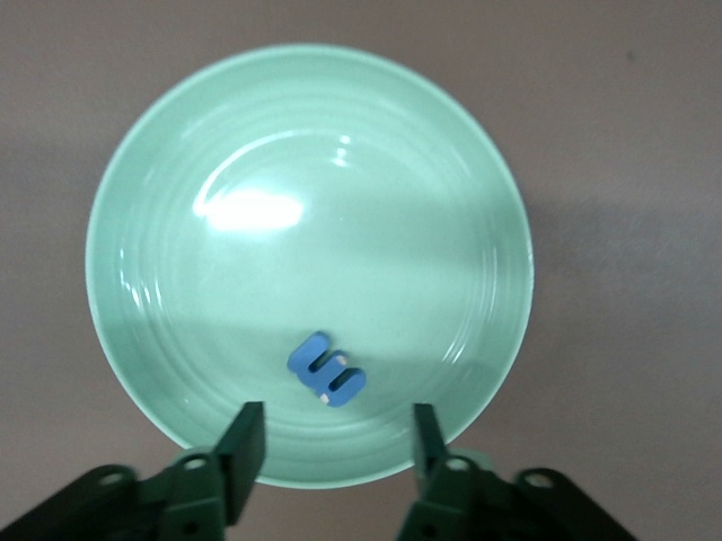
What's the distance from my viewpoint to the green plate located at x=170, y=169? Roughly 201 millimetres.
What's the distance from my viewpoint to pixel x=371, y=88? Roughly 191 millimetres.
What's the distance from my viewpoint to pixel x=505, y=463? Roughly 237 millimetres.
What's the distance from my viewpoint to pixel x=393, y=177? Roughly 209 millimetres.
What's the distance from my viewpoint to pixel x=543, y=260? Roughly 221 millimetres.
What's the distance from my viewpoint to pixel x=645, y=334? Roughly 227 millimetres.
